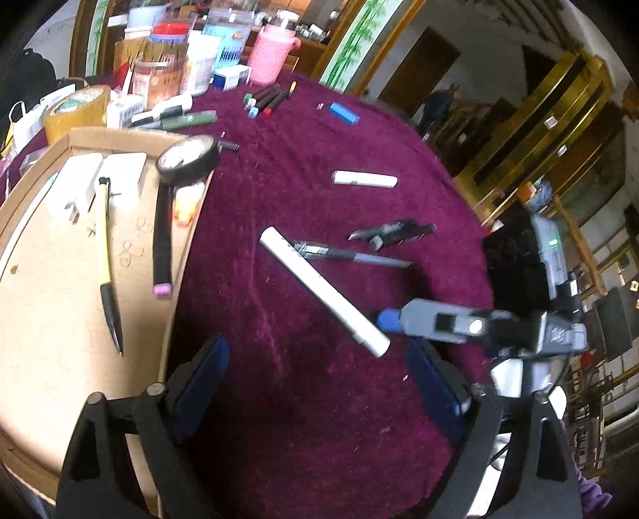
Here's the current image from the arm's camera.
Depth of the surface at column 237, row 247 from the viewer?
Options: 30.9cm | 19.8cm
=> 19.8cm
Depth of the surface at column 457, row 329 from the viewer?
Options: 21.0cm | 44.3cm | 10.0cm | 4.7cm
=> 10.0cm
Depth of the surface at column 466, row 411 from the viewer?
Options: 6.0cm | 3.3cm
=> 6.0cm
Depth of the surface at column 371, row 120 from the viewer?
Options: 92.2cm | 32.8cm | 55.0cm | 154.6cm
=> 55.0cm
Depth of the surface at column 286, row 391 from the viewer?
Options: 9.5cm | 15.4cm
=> 15.4cm
